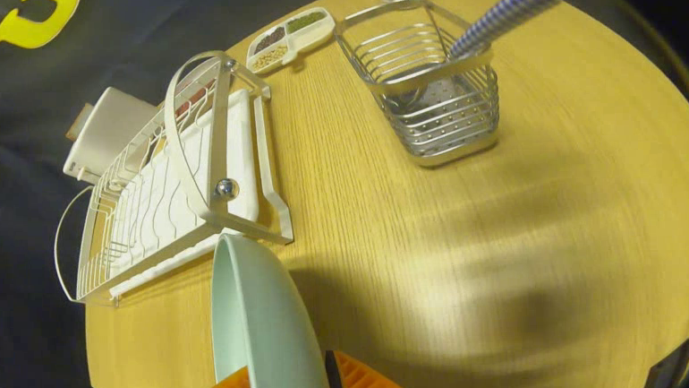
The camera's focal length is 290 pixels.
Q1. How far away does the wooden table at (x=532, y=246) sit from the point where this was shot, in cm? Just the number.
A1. 14.9

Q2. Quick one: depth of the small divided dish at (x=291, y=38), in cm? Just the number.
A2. 39.0

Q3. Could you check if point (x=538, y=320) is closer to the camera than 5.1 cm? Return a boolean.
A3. false

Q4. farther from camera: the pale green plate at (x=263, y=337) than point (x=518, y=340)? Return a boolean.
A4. false

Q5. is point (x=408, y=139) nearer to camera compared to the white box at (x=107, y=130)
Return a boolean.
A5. true

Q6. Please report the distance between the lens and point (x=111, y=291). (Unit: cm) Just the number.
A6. 34.8

